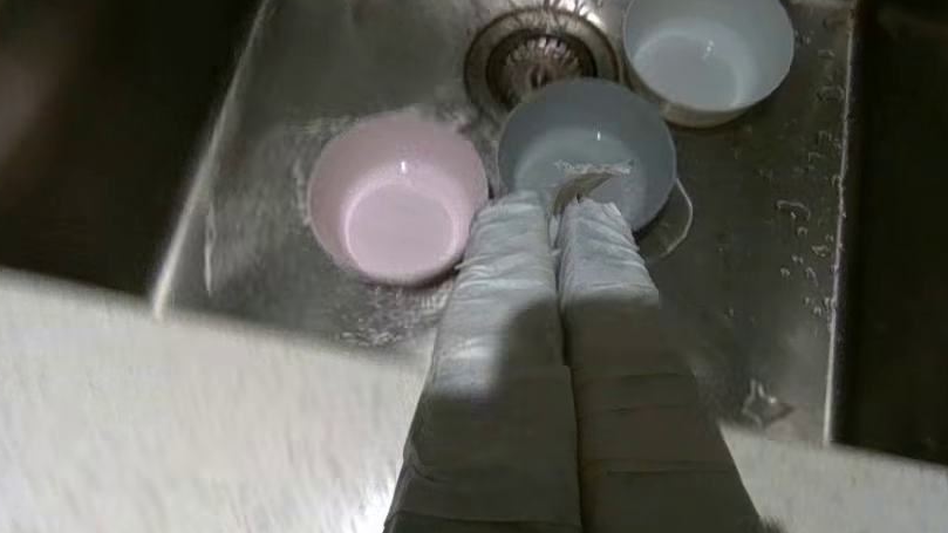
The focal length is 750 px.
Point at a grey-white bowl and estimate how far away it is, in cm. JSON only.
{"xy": [709, 42], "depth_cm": 56.4}
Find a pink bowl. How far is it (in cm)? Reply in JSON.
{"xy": [396, 209], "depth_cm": 54.2}
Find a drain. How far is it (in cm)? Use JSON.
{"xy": [537, 60], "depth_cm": 58.1}
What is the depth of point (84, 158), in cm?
45.1
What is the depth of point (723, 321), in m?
0.501
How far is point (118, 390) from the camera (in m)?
0.290
